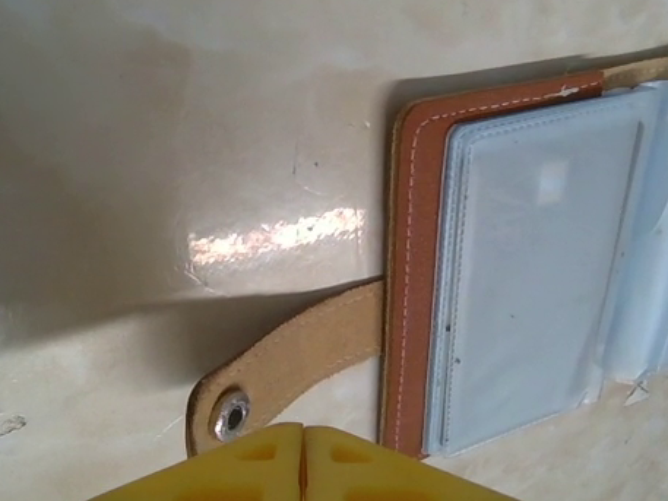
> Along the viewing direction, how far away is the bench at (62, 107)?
Around 8.7 cm.
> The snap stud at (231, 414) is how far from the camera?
Around 10.9 cm.
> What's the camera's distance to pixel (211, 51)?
Around 9.5 cm.
